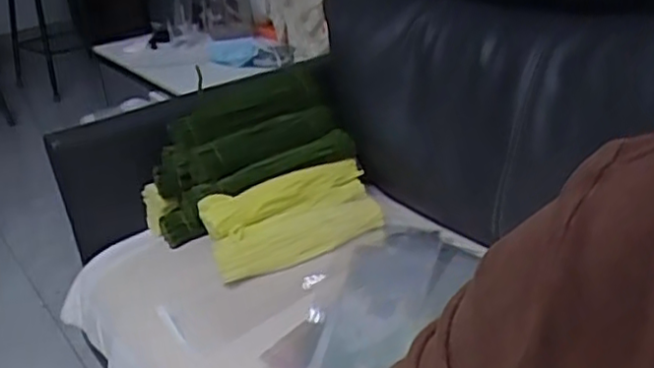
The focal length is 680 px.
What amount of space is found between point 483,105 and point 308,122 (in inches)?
15.12

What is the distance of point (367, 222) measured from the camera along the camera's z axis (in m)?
1.233

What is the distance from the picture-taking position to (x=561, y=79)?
1013 mm

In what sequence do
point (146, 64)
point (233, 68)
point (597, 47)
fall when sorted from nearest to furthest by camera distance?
point (597, 47) < point (233, 68) < point (146, 64)

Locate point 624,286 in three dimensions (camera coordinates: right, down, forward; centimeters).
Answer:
(11.5, 4.0, 26.3)

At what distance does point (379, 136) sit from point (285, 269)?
0.316 metres

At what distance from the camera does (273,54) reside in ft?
5.201

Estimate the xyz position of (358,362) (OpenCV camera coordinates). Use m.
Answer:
(0.041, 0.238, 0.912)

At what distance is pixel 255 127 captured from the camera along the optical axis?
4.284ft

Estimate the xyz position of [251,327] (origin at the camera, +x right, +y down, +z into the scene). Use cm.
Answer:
(-11.2, 21.2, 101.4)

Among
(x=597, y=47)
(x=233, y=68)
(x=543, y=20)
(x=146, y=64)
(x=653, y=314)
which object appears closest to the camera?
(x=653, y=314)

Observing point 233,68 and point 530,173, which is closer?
point 530,173

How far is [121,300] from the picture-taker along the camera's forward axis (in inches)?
43.97

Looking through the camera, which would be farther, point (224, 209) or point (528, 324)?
point (224, 209)

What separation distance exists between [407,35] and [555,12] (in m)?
0.276

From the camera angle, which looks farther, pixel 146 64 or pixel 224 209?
pixel 146 64

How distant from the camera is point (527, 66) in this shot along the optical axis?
3.542 ft

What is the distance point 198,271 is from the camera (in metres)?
1.132

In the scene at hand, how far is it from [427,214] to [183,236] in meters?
0.450

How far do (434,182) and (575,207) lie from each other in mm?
896

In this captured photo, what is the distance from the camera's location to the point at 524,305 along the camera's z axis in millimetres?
298

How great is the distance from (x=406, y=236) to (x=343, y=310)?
235mm

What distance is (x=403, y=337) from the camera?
0.942m
